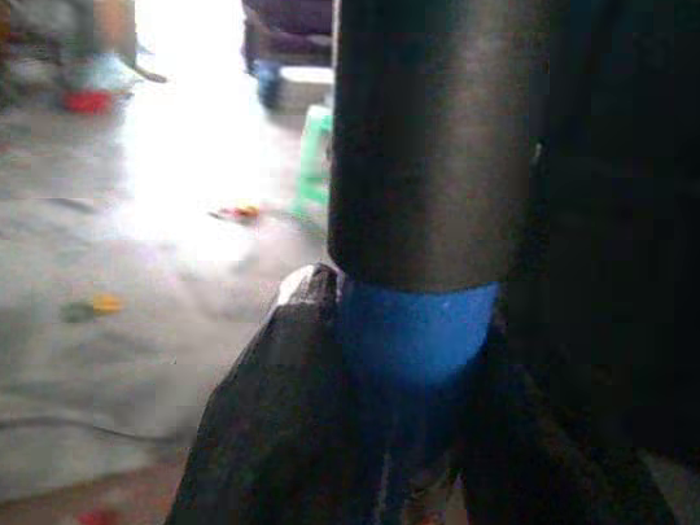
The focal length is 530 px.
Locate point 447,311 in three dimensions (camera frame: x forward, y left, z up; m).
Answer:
(0.064, -0.012, -0.006)

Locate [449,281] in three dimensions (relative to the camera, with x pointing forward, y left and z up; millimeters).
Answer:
(62, -12, -2)

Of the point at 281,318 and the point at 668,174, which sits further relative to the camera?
the point at 668,174

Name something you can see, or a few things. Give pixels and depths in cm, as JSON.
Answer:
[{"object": "black sleeve", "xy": [427, 105], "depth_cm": 5.5}]

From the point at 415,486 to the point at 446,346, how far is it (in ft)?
0.089

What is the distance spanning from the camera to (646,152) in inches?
36.99

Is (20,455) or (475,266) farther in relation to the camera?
(20,455)

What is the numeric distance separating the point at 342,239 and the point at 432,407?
2.6 centimetres

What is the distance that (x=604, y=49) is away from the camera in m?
0.903

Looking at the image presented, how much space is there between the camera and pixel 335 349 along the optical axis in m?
0.070

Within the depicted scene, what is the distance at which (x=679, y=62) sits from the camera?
0.887 m

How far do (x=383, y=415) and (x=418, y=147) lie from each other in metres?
0.037

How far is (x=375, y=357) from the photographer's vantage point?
0.067 meters

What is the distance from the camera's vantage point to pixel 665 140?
3.038 ft

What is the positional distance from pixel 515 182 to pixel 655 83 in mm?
1028

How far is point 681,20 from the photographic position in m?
0.871

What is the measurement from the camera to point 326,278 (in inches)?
3.14
